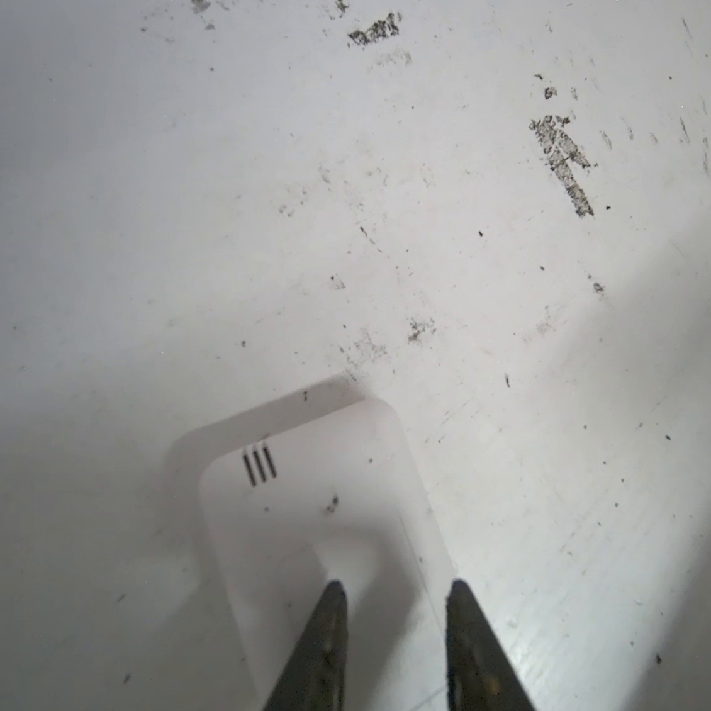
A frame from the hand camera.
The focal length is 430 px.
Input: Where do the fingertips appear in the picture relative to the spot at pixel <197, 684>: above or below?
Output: Above
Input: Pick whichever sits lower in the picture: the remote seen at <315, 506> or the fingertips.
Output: The fingertips
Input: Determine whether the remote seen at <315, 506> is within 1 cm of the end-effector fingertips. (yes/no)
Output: No
